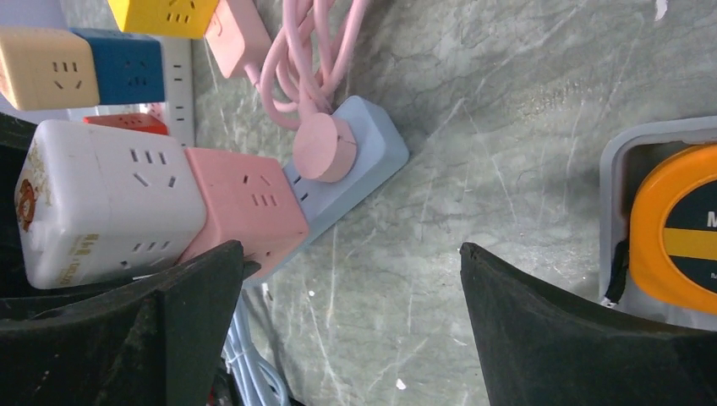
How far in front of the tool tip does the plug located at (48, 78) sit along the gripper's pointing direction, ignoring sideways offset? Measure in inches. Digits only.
7
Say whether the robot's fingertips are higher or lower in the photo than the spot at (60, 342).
higher
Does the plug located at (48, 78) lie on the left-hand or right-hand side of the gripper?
left
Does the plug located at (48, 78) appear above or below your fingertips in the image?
above
